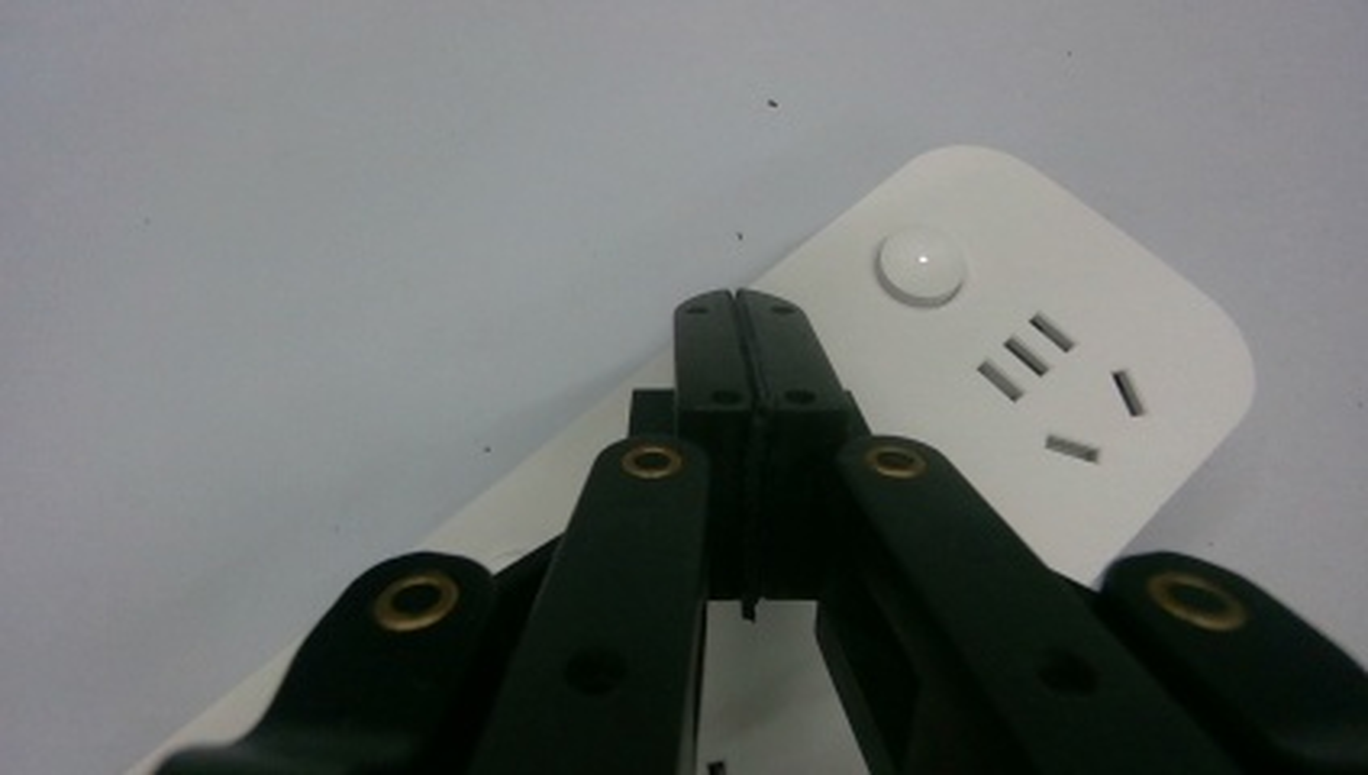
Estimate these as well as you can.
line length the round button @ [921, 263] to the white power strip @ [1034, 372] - 2.5 centimeters.
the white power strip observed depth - 10.9 centimeters.
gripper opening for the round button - 1.4 centimeters.
